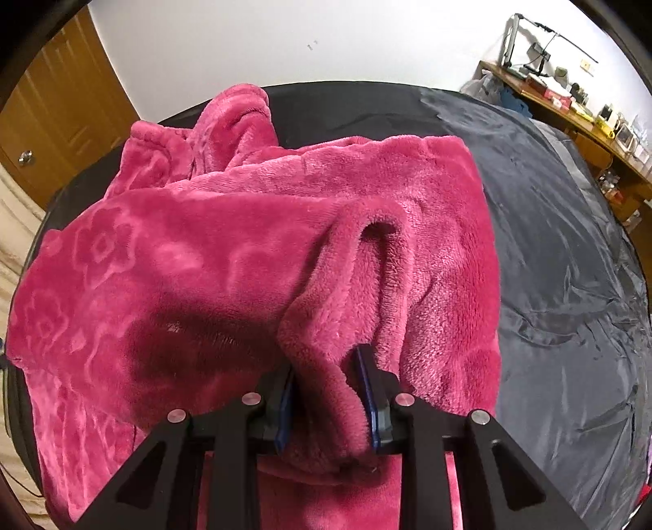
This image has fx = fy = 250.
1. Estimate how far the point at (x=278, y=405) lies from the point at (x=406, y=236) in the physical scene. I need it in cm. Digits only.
8.4
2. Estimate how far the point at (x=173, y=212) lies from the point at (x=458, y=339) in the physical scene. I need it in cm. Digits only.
15.4
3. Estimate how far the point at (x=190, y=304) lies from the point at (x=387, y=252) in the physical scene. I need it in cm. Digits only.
9.1
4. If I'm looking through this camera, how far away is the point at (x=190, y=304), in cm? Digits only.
10.0
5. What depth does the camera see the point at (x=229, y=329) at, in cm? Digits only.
10.0
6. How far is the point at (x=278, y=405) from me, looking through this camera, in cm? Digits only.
7.2
